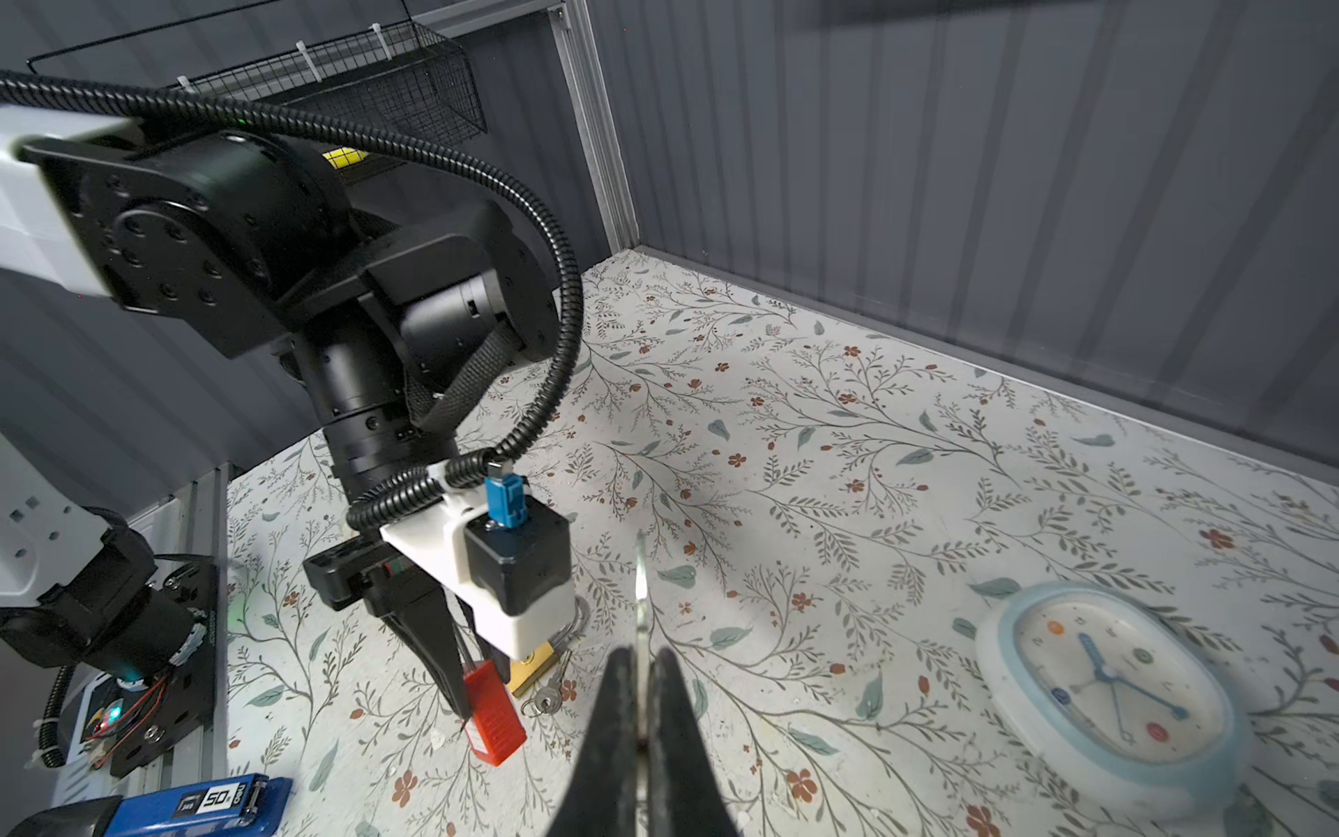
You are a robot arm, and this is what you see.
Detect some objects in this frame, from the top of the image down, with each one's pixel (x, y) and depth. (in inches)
1. black wire basket: [410, 79], 24.8 in
2. white round clock: [1121, 710], 9.6 in

